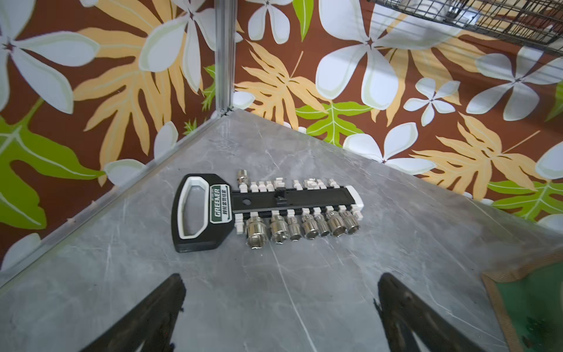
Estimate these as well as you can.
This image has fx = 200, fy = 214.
Question: How far forward along the approach axis does the socket set rail seen at (274,207) sit relative to the gripper's fingertips? A rough figure will do. Answer in a sentence.
Answer: Along the tool axis, the socket set rail seen at (274,207) sits beyond the tool tip by 199 millimeters.

Question: how far is the socket set rail seen at (274,207) off the gripper centerline, left or right? A rough figure will do. Answer in a sentence.
Answer: The TCP must translate sideways to align with the socket set rail seen at (274,207), by 10 millimeters left.

